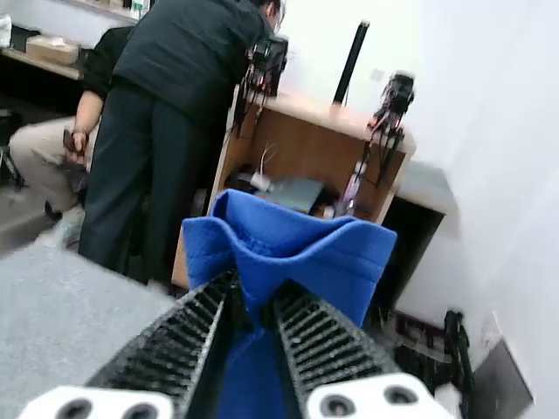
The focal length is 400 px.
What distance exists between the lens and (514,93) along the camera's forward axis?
1.491 m

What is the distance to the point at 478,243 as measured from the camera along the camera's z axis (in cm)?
151.1

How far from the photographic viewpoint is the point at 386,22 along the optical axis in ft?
5.296

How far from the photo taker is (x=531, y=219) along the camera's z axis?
4.201ft

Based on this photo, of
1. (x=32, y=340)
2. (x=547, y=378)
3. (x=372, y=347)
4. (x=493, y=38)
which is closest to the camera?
(x=372, y=347)

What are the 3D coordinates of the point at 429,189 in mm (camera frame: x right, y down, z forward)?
(586, -54, 1460)

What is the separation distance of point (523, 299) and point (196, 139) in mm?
1121

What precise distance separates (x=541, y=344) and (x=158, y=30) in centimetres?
138.7

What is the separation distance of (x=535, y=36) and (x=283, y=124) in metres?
0.989

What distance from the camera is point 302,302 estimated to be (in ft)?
0.355

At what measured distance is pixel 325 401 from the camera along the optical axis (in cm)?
7.3

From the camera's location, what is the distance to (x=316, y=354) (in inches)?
3.57

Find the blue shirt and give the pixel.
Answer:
(288, 253)

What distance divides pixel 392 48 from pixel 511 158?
2.079 feet

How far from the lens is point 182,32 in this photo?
113.0 cm

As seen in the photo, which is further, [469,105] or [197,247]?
[469,105]

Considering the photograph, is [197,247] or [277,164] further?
[277,164]

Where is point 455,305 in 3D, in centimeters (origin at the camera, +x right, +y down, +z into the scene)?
(73.9, 39.9, 158.4)
